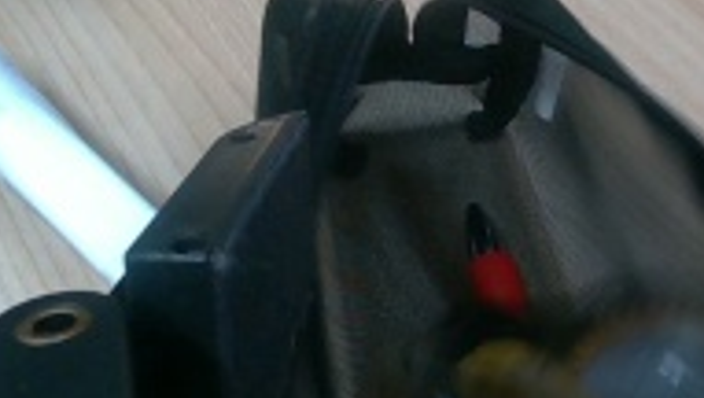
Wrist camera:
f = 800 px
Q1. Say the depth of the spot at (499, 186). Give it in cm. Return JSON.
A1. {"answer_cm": 20.8}

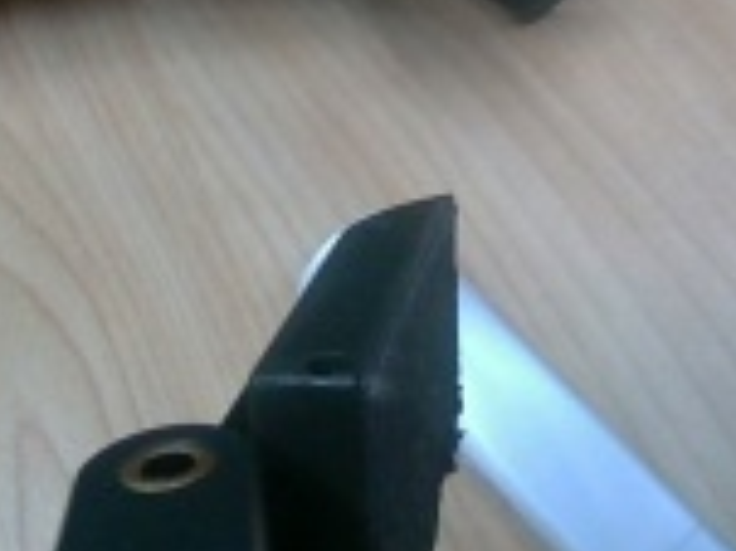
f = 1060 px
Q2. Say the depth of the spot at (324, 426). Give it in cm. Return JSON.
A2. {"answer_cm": 7.5}

